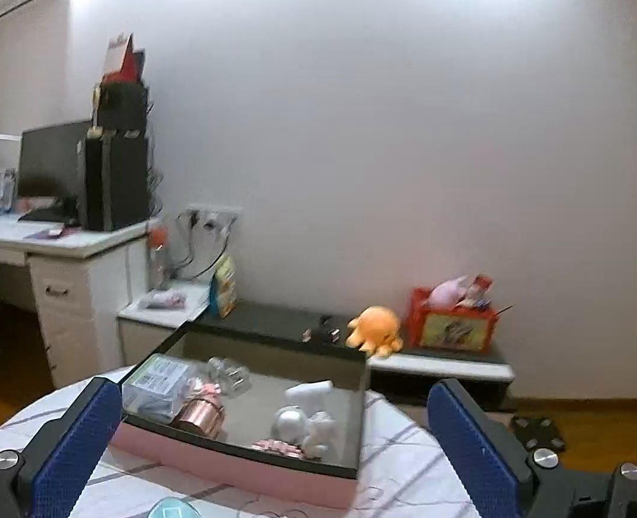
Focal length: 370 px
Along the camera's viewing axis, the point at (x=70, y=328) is 43 in out.
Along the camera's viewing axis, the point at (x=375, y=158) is 54 in out.
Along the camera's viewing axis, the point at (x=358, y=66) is 51 in out.
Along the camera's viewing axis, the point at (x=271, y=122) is 54 in out.
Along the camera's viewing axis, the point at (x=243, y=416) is 16 in out.
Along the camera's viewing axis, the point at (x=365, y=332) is 49 in out.
